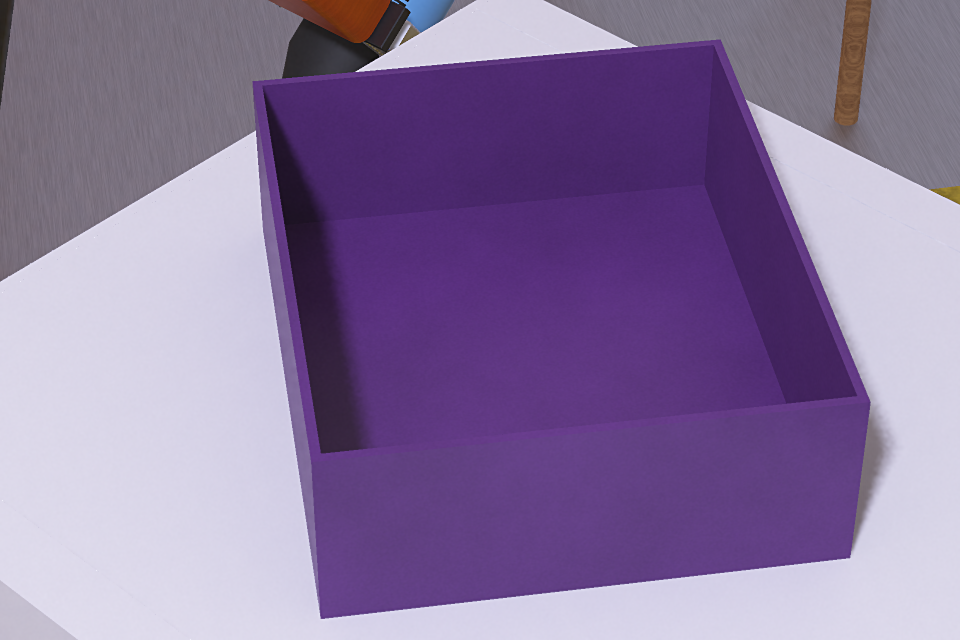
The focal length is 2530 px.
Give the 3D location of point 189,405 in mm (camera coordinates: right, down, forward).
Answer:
(-76, 22, 660)

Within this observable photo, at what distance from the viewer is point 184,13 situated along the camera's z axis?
10.177 feet

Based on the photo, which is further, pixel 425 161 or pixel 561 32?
pixel 561 32

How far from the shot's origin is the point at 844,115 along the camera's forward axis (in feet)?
9.548

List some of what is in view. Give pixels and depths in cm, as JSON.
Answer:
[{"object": "bin", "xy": [545, 316], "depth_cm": 68.3}]

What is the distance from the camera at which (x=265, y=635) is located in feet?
1.960

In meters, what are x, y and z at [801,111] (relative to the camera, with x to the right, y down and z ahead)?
(0.374, -0.243, 2.940)

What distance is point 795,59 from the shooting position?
3023 millimetres

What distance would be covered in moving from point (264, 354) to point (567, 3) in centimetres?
248.0

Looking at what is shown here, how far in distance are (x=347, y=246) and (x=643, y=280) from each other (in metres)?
0.083

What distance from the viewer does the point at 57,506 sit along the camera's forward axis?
631 millimetres

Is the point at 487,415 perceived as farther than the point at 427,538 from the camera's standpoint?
Yes

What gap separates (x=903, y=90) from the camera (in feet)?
9.753

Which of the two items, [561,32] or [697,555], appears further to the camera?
[561,32]

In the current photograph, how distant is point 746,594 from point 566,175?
15.9 centimetres

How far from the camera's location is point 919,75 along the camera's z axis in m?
2.997

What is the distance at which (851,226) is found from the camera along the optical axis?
0.718m

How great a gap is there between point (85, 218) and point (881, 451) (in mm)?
2211
